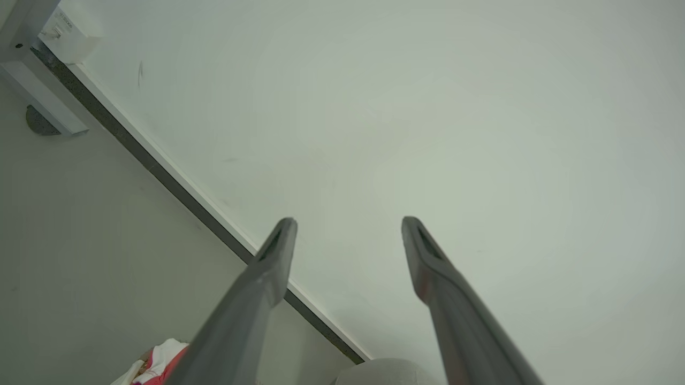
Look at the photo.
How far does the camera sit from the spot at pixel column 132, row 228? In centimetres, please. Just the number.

55.8

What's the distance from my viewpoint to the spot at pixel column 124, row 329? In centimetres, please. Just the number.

45.2

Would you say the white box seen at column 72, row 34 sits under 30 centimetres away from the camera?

no

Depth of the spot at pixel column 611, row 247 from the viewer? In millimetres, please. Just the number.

737

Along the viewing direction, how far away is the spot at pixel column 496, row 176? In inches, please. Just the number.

25.8

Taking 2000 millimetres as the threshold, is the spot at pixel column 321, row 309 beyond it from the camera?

no

